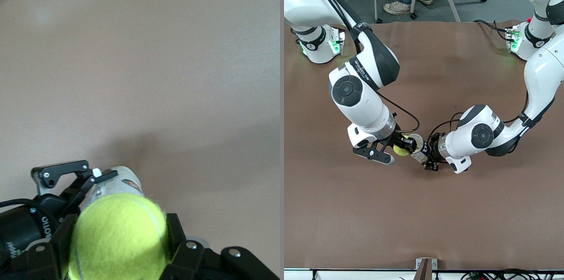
The ball at (119, 236) appears at a camera distance of 11.9cm.
The camera sees pixel (195, 58) at a depth of 35.5cm.
The camera is separated from pixel (15, 161) by 45.8cm.
